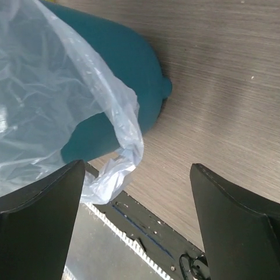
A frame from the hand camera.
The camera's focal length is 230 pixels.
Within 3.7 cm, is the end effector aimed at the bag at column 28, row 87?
No
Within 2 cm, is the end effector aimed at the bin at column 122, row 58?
No
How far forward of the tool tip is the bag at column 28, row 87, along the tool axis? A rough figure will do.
That'd be 0.06 m.
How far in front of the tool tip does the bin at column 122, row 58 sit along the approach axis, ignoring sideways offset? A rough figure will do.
Approximately 0.17 m.
